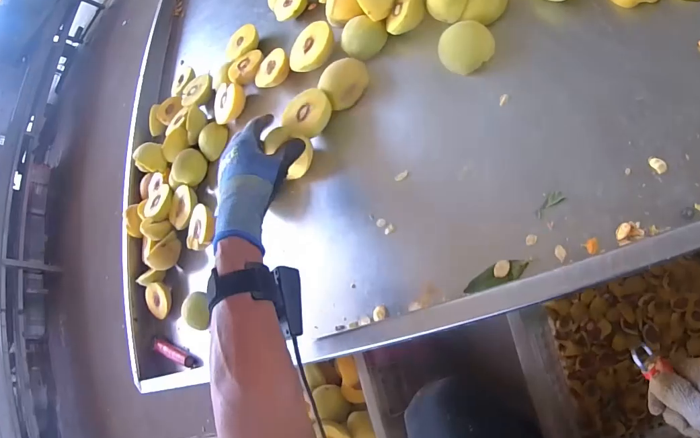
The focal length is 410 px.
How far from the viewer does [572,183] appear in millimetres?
328

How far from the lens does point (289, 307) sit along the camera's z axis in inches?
15.23

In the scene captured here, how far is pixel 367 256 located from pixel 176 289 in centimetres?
41.5

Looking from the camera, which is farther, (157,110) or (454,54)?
(157,110)

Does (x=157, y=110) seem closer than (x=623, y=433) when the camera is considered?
No

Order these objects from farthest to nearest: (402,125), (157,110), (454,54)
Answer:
(157,110) > (402,125) > (454,54)

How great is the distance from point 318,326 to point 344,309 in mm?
40

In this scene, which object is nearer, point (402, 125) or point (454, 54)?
point (454, 54)

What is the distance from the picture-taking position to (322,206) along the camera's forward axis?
19.40 inches

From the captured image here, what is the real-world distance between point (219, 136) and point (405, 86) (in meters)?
0.333

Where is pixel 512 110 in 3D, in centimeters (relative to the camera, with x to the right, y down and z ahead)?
(15.6, -11.1, 37.7)

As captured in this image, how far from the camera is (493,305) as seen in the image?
0.999 ft

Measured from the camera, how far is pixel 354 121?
499 millimetres

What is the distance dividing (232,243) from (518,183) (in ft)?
0.878

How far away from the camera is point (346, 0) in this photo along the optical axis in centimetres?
49.1

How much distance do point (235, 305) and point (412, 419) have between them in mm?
214

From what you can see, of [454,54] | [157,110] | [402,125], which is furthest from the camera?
[157,110]

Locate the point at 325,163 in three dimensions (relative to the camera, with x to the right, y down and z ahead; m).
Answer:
(-0.031, -0.068, 0.507)

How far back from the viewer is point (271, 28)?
0.667 metres

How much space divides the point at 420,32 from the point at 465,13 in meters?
0.071

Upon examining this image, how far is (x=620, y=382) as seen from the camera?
0.504 metres

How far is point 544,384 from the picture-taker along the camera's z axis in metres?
0.436

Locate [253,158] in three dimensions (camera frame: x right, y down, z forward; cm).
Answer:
(-10.2, -6.3, 42.2)
